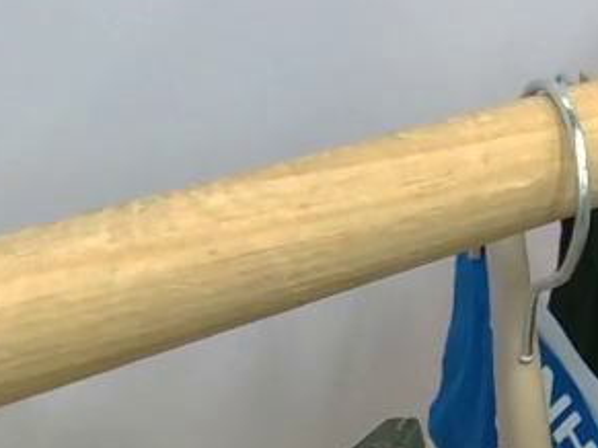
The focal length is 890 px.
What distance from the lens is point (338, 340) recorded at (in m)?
0.553

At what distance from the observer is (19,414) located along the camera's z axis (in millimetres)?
493

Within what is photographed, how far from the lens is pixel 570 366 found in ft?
0.949

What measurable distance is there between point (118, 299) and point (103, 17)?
0.898 ft

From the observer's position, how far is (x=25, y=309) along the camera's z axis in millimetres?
156

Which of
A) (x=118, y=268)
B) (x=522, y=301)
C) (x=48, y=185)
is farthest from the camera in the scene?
(x=48, y=185)

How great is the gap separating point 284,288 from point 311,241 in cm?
1.0

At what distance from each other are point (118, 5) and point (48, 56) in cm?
3.6

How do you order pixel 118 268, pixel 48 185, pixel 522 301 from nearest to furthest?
1. pixel 118 268
2. pixel 522 301
3. pixel 48 185

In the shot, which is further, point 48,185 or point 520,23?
point 520,23

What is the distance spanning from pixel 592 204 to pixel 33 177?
0.993ft

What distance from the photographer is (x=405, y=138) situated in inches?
7.07

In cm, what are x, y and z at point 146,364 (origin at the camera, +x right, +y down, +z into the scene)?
(-7.9, 7.7, 50.8)

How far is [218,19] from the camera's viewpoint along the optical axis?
42.7cm

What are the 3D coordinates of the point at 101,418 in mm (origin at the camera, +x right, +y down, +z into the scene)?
(-105, 107, 513)

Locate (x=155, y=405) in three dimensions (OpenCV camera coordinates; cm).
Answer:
(-7.8, 10.3, 52.3)

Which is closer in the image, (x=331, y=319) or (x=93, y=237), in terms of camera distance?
(x=93, y=237)

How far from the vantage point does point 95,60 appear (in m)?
0.418

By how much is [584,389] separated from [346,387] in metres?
0.302

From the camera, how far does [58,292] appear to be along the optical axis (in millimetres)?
157

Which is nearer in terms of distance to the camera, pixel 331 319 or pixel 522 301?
pixel 522 301

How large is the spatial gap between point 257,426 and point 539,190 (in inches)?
16.17

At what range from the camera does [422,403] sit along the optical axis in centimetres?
61.1
